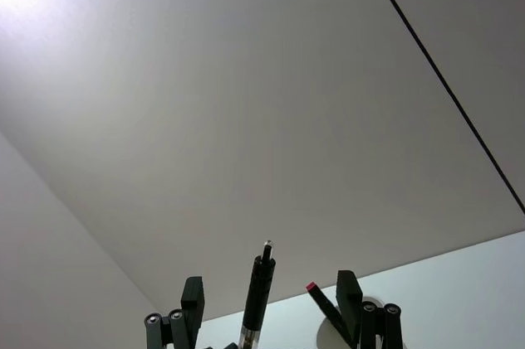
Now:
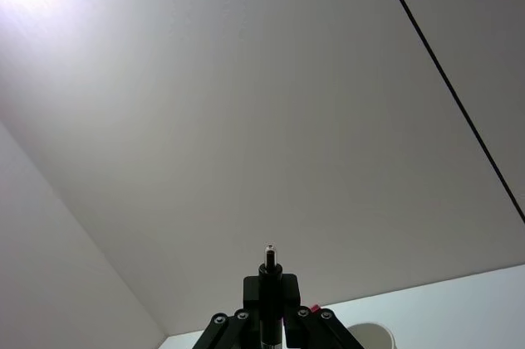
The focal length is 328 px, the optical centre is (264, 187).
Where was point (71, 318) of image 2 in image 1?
[81, 315]
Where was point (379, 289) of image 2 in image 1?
[379, 267]
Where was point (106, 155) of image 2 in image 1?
[104, 153]
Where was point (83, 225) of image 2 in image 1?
[86, 225]
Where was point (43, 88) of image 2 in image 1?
[37, 90]
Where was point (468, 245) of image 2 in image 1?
[463, 218]
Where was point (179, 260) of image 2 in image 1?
[182, 252]
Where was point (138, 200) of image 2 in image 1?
[138, 195]
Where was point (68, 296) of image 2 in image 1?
[76, 294]
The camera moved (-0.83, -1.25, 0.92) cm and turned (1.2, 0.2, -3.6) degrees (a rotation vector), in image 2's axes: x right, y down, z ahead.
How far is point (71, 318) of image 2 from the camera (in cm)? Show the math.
In image 1: (81, 315)
Lens distortion: small
Corrected for the turn = (81, 315) rotated by (-1.2, -0.2, 3.6) degrees = (70, 311)
Parallax in y = 311 - 318 = -7 px, too small to triangulate
Depth ≈ 72.3 cm
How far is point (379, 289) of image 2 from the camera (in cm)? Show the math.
In image 1: (379, 267)
Lens distortion: small
Corrected for the turn = (379, 267) rotated by (-1.2, -0.2, 3.6) degrees = (373, 281)
Parallax in y = 281 - 289 = -8 px, too small to triangulate
Depth ≈ 62.4 cm
